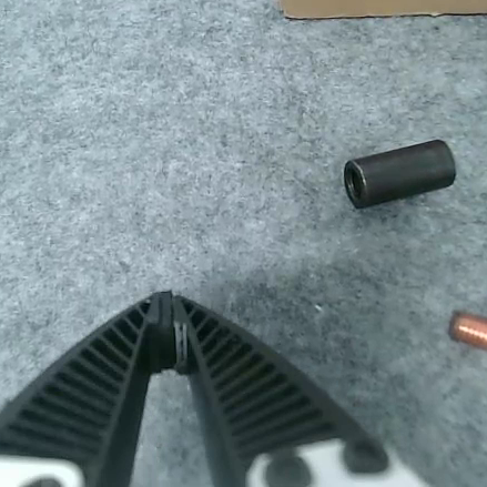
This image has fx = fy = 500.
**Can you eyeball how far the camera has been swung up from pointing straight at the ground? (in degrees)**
23 degrees

